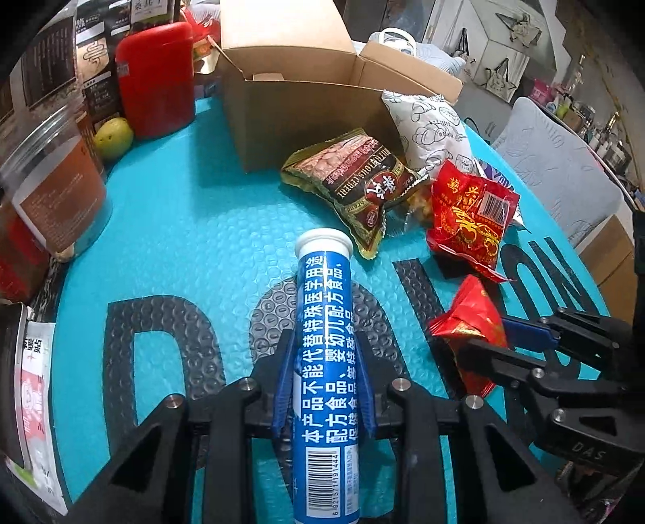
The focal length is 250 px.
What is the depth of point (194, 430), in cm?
6.2
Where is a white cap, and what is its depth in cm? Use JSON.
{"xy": [323, 239], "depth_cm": 12.9}
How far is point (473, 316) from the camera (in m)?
0.117
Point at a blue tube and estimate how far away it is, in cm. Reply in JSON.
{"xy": [325, 413], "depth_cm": 8.4}
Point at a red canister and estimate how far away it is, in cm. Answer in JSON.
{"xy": [148, 99], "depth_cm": 18.0}
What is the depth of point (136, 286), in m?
0.127
